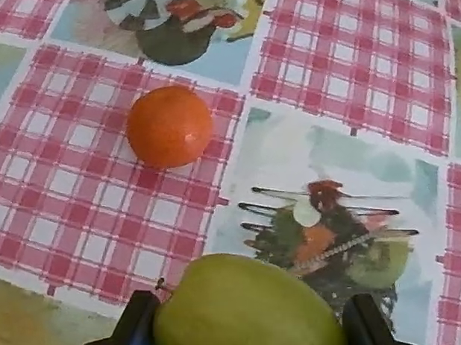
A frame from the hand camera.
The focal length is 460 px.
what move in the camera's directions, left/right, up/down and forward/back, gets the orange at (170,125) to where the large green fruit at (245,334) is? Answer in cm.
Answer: 3.2 cm right, 5.6 cm down, 9.9 cm back
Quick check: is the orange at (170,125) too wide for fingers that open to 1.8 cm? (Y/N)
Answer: Y
